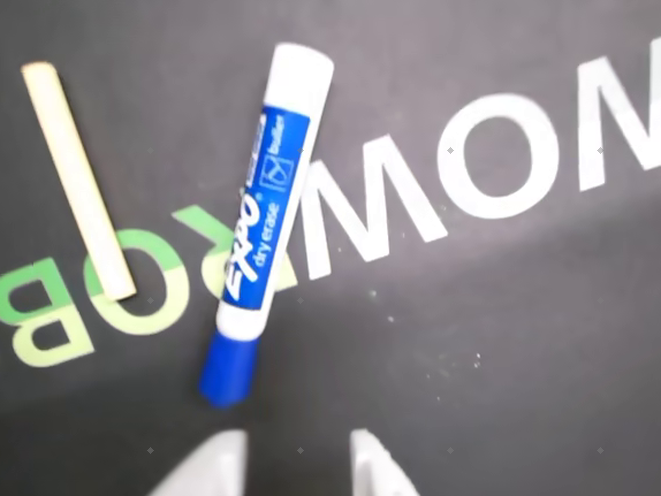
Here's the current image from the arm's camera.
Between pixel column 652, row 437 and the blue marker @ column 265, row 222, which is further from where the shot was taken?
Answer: pixel column 652, row 437
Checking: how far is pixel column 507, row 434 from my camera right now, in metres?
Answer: 0.151 meters
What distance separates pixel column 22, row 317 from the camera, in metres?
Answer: 0.149 meters
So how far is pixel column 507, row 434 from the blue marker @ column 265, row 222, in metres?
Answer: 0.120 meters
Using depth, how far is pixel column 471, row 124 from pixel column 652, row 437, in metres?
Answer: 0.137 meters
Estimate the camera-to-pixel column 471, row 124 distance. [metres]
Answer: 0.132 meters
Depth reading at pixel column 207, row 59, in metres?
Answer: 0.133 meters
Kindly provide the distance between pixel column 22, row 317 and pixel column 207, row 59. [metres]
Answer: 0.118 meters
